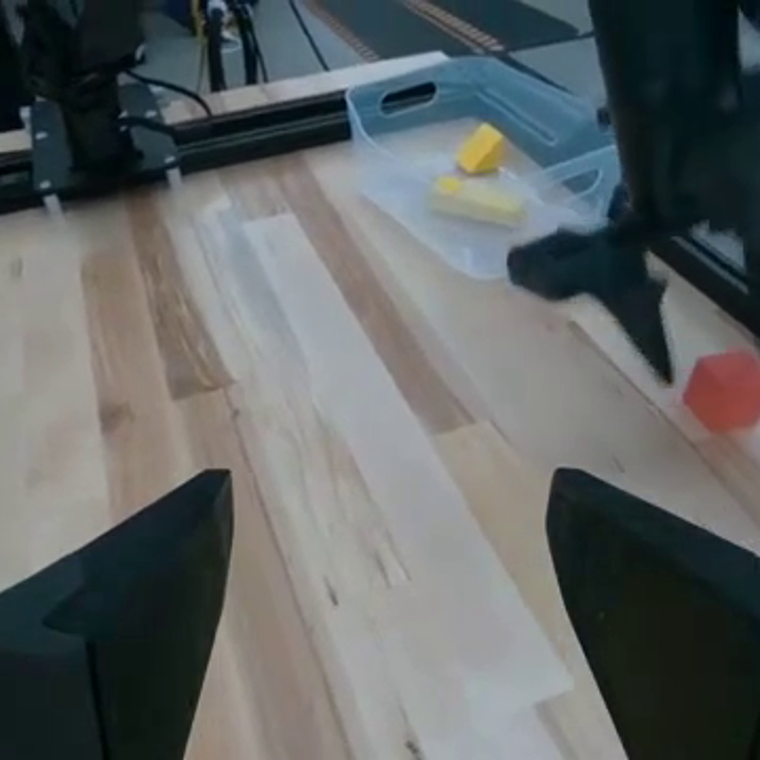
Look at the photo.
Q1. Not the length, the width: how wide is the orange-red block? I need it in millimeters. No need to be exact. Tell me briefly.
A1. Around 46 mm, I'd say.

